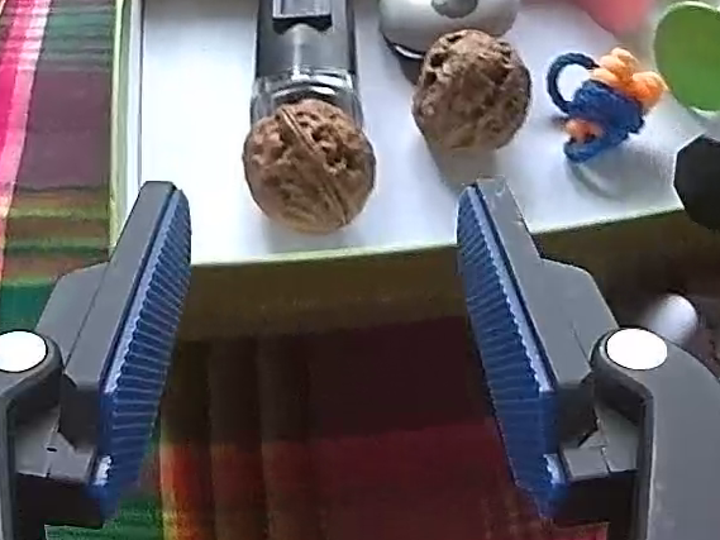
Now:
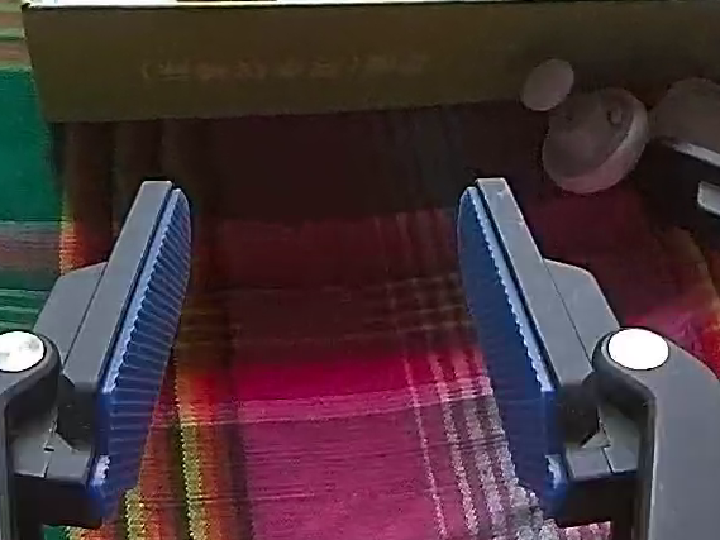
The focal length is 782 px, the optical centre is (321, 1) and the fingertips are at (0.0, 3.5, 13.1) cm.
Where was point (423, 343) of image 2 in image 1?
out of view
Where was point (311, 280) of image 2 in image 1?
[401, 490]
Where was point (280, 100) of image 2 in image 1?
[371, 317]
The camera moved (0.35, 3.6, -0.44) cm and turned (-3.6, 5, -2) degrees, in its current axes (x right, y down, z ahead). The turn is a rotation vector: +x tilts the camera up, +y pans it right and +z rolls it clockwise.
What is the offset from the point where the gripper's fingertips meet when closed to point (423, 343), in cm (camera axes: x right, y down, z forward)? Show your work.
In image 1: out of view, so can't triangulate
Estimated depth ≈ 13.7 cm
Right of the camera ≈ 1.9 cm
Down from the camera ≈ 6.5 cm
Offset = (right, down, depth) − fingertips = (1.9, 6.5, 13.7) − (0.0, 3.5, 13.1) = (1.9, 3.0, 0.6) cm
Between the fingers? no
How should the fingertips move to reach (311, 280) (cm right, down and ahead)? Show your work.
In image 1: (401, 490)
Lens distortion: too large to triangulate
Estimated depth ≈ 14.3 cm
Right of the camera ≈ -0.2 cm
Down from the camera ≈ 5.3 cm
Offset = (right, down, depth) − fingertips = (-0.2, 5.3, 14.3) − (0.0, 3.5, 13.1) = (-0.2, 1.8, 1.2) cm
Between the fingers? no
